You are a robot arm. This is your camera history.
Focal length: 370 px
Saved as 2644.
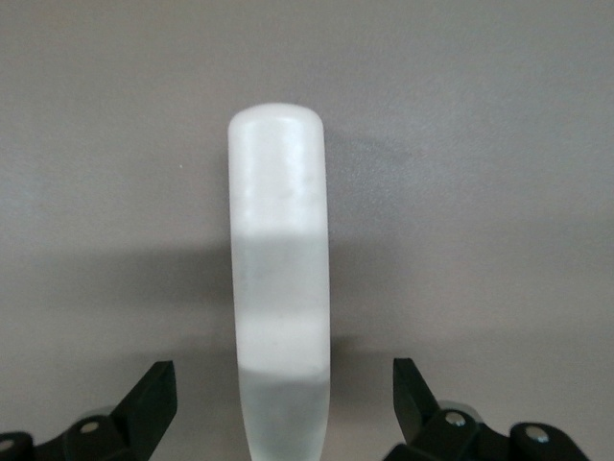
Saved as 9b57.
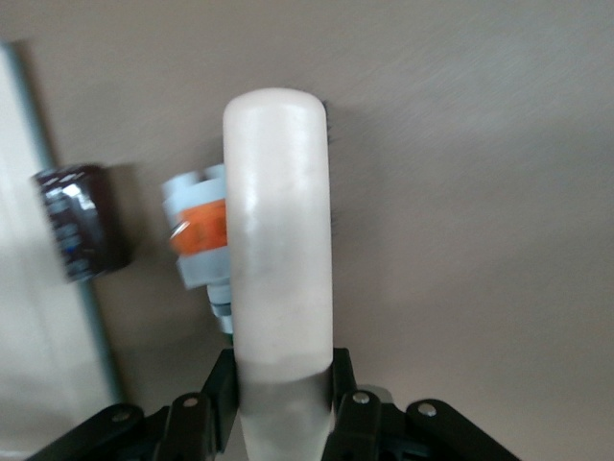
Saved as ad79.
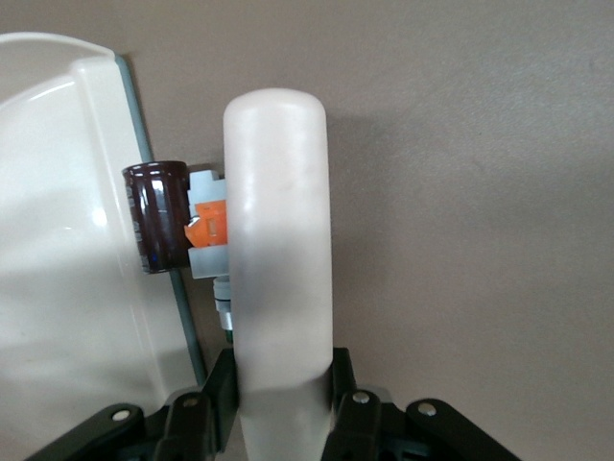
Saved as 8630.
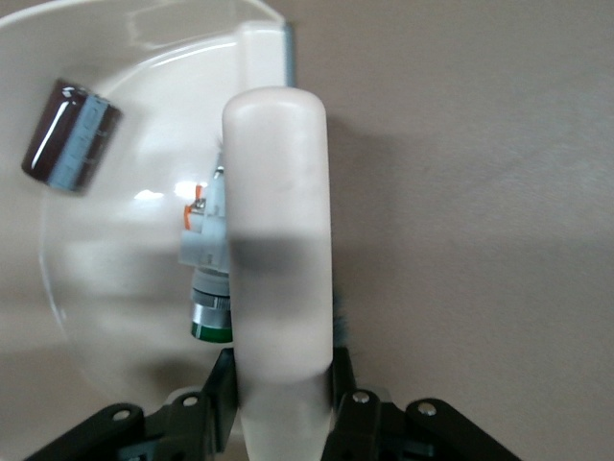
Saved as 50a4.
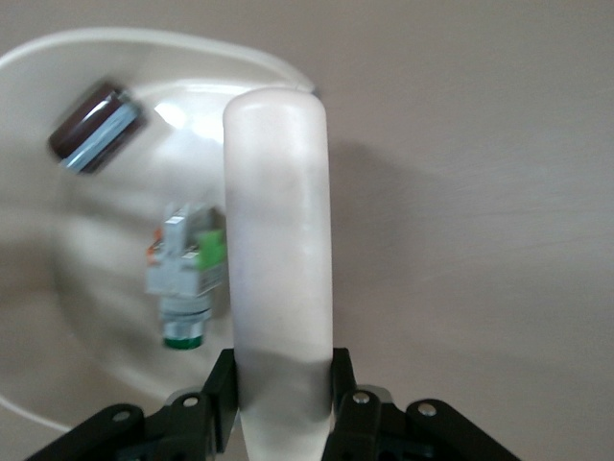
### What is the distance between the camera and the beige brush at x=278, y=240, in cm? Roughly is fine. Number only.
13

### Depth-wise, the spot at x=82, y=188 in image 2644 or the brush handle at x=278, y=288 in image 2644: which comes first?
brush handle at x=278, y=288 in image 2644

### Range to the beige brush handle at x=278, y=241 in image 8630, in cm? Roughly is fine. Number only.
13

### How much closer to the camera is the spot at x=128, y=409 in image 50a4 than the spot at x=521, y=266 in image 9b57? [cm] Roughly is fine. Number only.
7

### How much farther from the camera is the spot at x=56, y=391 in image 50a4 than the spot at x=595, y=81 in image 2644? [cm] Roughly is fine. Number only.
5

